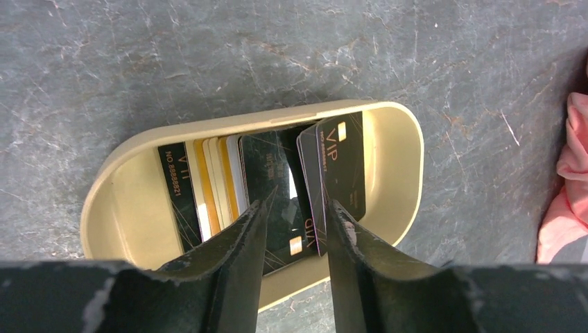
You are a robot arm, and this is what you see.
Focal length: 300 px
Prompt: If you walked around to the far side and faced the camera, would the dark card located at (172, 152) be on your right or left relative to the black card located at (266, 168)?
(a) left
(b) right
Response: b

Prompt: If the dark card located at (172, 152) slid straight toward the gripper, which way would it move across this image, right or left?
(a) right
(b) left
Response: a

